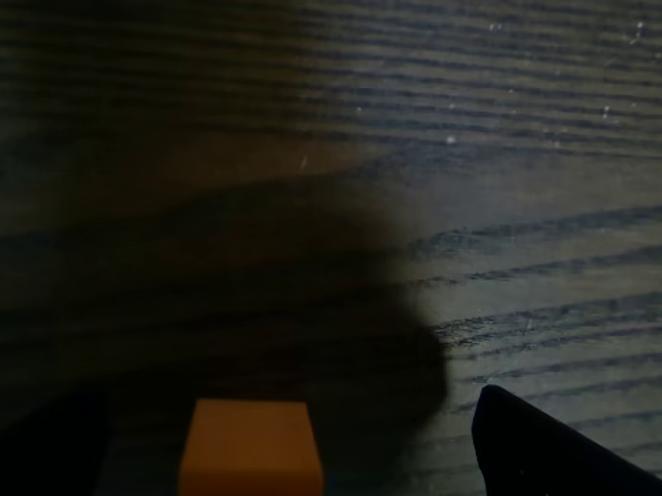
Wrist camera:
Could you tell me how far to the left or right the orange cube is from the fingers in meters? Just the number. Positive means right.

-0.006

